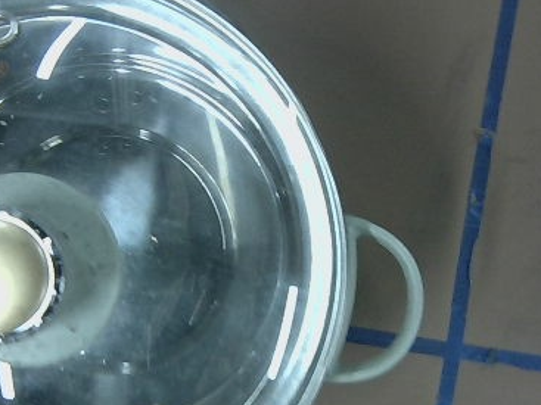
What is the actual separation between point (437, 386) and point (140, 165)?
0.213 metres

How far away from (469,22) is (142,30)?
0.201 m

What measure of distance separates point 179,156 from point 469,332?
19.9cm

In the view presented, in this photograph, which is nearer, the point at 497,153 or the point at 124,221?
the point at 124,221

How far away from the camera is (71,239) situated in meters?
0.237

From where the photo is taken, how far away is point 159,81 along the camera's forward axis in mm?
316

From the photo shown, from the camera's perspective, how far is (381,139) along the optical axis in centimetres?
39.9

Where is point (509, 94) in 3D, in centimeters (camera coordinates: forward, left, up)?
(39.6, -13.9, 6.3)

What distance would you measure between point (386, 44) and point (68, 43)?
0.605 ft

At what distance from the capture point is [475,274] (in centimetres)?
39.4

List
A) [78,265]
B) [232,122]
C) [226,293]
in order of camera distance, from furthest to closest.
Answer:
[226,293], [232,122], [78,265]

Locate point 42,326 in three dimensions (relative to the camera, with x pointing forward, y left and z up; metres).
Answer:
(0.227, 0.075, -0.041)

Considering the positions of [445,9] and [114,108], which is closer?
[114,108]

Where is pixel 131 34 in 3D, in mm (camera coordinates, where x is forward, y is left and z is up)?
(298, 58, 71)

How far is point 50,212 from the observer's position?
0.782 feet

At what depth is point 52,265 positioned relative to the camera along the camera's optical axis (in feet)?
0.725

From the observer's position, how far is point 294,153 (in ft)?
0.961

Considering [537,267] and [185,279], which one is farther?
[537,267]

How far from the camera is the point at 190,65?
0.990 ft

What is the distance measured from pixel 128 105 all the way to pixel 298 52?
0.392 feet

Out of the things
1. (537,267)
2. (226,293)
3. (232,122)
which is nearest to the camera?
(232,122)

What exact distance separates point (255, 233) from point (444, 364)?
0.153 meters

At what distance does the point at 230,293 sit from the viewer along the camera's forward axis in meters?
0.332
